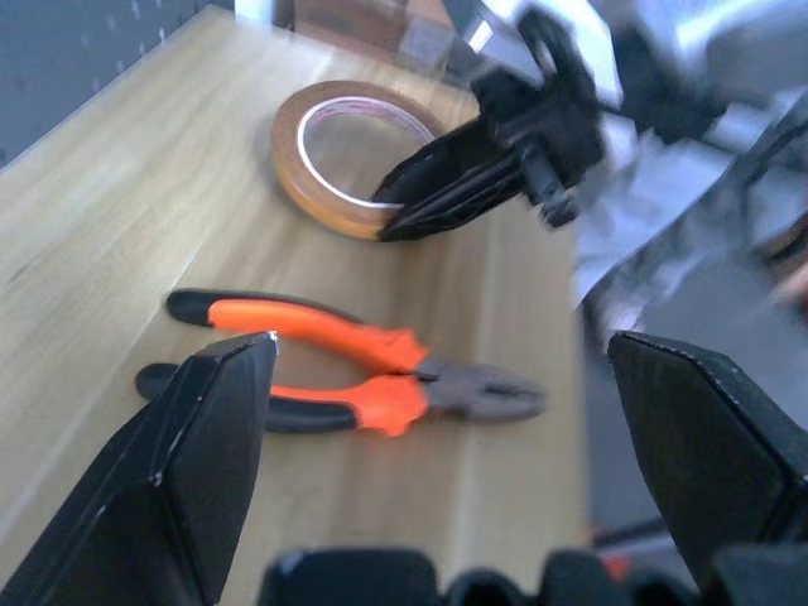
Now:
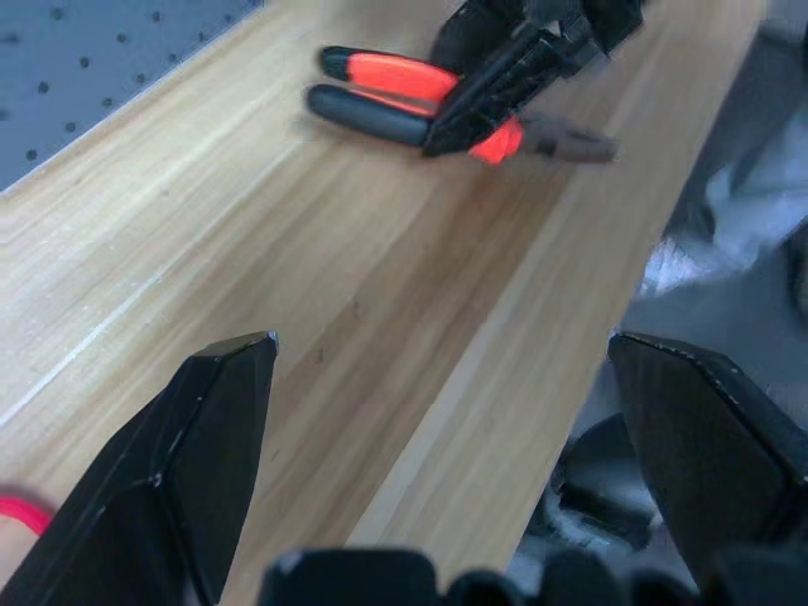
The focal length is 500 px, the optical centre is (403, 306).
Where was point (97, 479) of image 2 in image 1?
on the gripper
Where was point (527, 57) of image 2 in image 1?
moved
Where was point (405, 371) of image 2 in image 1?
out of view
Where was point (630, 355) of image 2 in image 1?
on the gripper
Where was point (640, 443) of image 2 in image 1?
on the gripper
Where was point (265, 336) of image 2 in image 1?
on the gripper
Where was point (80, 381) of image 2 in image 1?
out of view
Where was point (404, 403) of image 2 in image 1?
out of view
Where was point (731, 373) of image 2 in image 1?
on the gripper
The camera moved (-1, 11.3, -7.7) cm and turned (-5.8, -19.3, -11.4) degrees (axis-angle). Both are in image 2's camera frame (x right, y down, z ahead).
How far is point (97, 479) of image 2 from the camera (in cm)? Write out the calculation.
Same point in image 1: it moves with the camera, so can't triangulate
Depth by eye ≈ 6.0 cm
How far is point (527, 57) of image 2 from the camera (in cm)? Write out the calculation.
Same point in image 1: it moved, so can't triangulate
Depth by eye ≈ 20.2 cm
